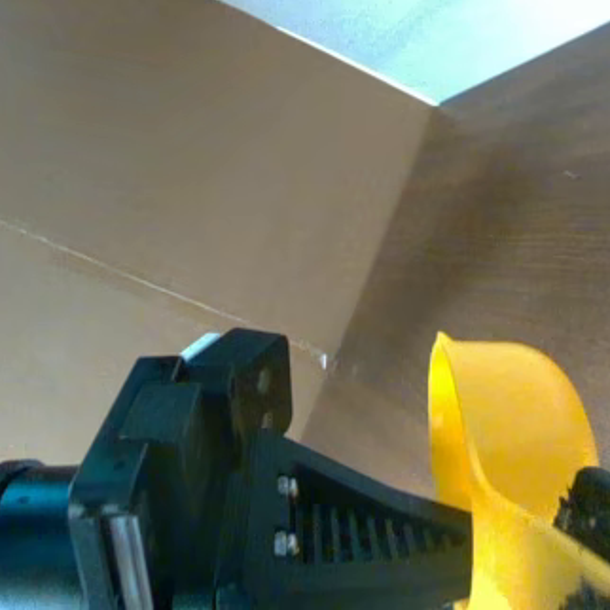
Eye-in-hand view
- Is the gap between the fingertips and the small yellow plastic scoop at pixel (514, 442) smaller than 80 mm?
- yes
